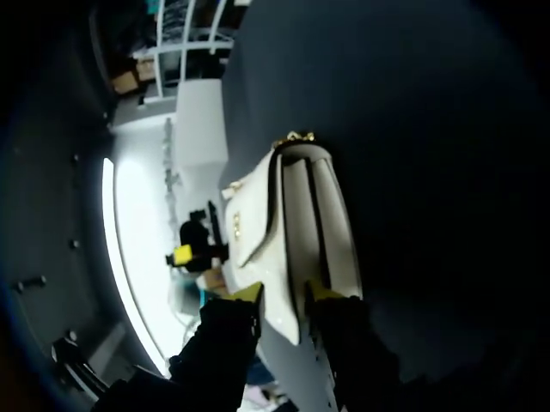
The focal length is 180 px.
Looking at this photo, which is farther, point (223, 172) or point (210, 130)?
point (223, 172)

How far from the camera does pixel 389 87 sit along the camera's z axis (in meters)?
0.07

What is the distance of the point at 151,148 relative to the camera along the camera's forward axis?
7.427ft

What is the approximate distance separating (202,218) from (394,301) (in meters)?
2.20

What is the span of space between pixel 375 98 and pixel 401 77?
0.02m

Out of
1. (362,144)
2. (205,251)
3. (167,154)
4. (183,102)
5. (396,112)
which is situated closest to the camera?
(396,112)

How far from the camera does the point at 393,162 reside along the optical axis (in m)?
0.08

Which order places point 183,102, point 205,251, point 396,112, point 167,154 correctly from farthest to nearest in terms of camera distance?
1. point 167,154
2. point 183,102
3. point 205,251
4. point 396,112

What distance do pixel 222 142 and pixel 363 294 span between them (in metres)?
0.49

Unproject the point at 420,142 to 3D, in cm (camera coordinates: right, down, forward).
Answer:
(6.7, -3.5, 6.6)

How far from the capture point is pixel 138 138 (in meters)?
2.19

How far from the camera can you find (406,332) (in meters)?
0.08

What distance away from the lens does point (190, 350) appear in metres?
0.05

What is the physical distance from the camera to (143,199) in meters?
2.10

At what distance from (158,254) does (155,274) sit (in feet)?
1.01

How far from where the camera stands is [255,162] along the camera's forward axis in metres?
0.28

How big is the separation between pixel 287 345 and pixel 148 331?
3052mm

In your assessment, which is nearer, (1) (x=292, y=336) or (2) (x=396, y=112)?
(2) (x=396, y=112)

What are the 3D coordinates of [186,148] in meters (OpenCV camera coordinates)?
(-0.259, -0.174, 0.419)

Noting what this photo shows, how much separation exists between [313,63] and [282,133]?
86mm

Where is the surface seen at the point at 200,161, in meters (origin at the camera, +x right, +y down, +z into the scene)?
(-0.220, -0.138, 0.436)

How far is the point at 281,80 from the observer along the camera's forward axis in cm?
16.5

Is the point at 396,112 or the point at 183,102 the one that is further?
the point at 183,102
